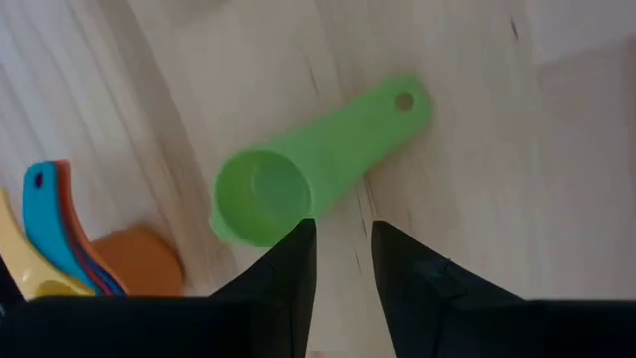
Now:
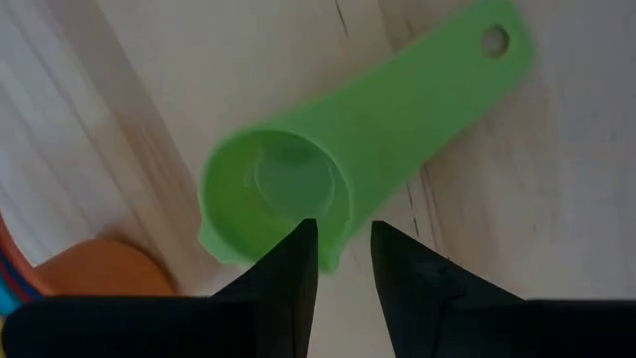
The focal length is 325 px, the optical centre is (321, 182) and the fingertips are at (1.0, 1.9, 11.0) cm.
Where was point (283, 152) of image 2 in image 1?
[272, 166]
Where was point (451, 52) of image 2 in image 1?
[376, 105]
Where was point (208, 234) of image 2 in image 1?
[217, 221]
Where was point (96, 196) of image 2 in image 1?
[133, 194]
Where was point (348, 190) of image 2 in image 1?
[311, 194]
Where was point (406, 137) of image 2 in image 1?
[347, 156]
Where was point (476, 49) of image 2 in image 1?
[392, 106]
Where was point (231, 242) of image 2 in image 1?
[231, 225]
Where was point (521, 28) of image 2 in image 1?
[422, 94]
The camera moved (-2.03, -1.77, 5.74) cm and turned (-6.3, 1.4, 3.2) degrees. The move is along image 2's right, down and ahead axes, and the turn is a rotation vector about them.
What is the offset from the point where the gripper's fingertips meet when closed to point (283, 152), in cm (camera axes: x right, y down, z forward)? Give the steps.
Same point in image 1: (272, 166)
Lens distortion: small
Without the rotation = (272, 166) rotated by (6.3, -1.4, -3.2) degrees = (261, 133)
Disparity in x = 261 - 283 = -22 px
Pixels from centre = 261 - 321 = -60 px
Depth = (focal length * move right - pixels from centre * move ahead) / disparity = (325 * (-2.03) - (-60) * 5.74) / (-22) = (-659.75 - (-344.4)) / (-22) = -315.35 / (-22) = 14.3 cm
Right of the camera = (x - centre x) * depth / focal length = (283 - 321) * 14.3 / 325 = -1.7 cm
Down from the camera = (y - centre y) * depth / focal length = (152 - 182) * 14.3 / 325 = -1.3 cm
Offset = (right, down, depth) - fingertips = (-1.7, -1.3, 14.3) - (1.0, 1.9, 11.0) = (-2.7, -3.2, 3.3) cm
Would the fingertips close on that exact spot? no
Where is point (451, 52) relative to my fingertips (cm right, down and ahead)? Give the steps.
Same point in image 1: (376, 105)
Lens distortion: small
Without the rotation = (376, 105) rotated by (6.3, -1.4, -3.2) degrees = (364, 64)
Disparity in x = 364 - 451 = -87 px
Pixels from centre = 364 - 321 = 43 px
Depth = (focal length * move right - pixels from centre * move ahead) / disparity = (325 * (-2.03) - 43 * 5.74) / (-87) = (-659.75 - 246.82) / (-87) = -906.57 / (-87) = 10.4 cm
Right of the camera = (x - centre x) * depth / focal length = (451 - 321) * 10.4 / 325 = 4.2 cm
Down from the camera = (y - centre y) * depth / focal length = (52 - 182) * 10.4 / 325 = -4.2 cm
Offset = (right, down, depth) - fingertips = (4.2, -4.2, 10.4) - (1.0, 1.9, 11.0) = (3.2, -6.1, -0.6) cm
Would the fingertips close on that exact spot? no
